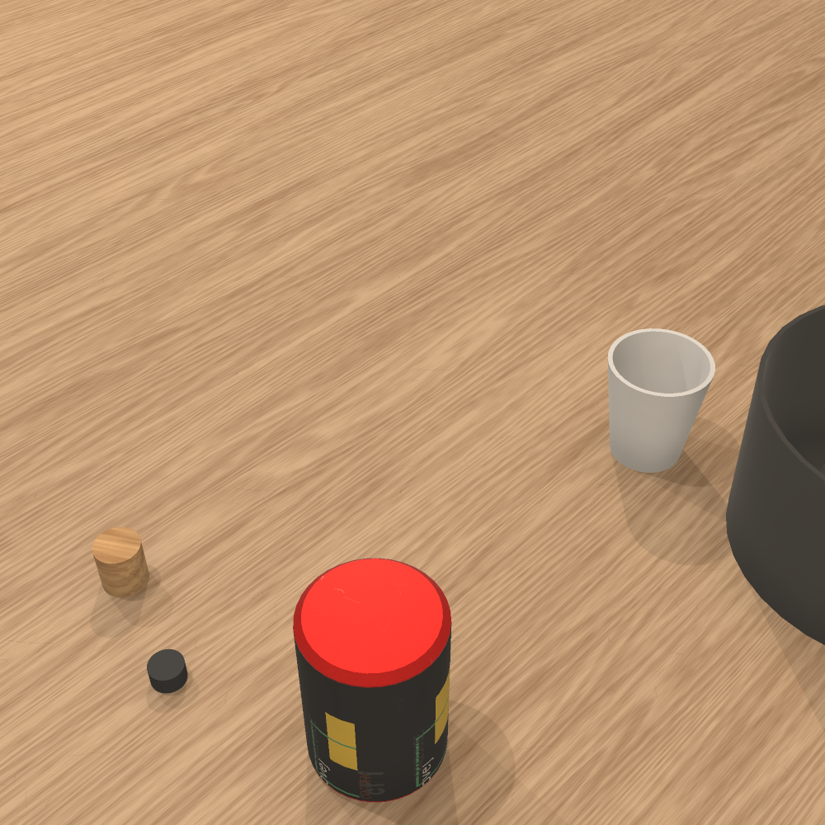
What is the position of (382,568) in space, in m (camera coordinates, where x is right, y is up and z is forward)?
(-0.015, -0.075, 0.548)

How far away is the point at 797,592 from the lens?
64.1 centimetres

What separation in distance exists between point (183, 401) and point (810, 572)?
431mm

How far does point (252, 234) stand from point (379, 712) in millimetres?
538

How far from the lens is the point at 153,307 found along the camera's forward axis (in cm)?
88.3

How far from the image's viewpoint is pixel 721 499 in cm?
73.1

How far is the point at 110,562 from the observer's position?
25.73 inches

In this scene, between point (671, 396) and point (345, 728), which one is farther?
point (671, 396)

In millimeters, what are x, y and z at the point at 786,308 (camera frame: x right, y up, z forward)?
(290, 80, 879)

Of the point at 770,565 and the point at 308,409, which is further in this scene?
the point at 308,409

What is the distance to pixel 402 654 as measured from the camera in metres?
0.511

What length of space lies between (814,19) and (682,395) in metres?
0.777

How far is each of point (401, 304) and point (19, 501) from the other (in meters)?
0.322

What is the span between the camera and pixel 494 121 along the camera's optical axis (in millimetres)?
1100

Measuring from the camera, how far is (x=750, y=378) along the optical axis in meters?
0.819

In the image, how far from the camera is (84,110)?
3.667 feet

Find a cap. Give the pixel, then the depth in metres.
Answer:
(167, 671), 0.621 metres

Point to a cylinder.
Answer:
[120, 562]

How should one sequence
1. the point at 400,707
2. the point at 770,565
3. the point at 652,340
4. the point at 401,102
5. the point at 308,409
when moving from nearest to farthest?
the point at 400,707 < the point at 770,565 < the point at 652,340 < the point at 308,409 < the point at 401,102
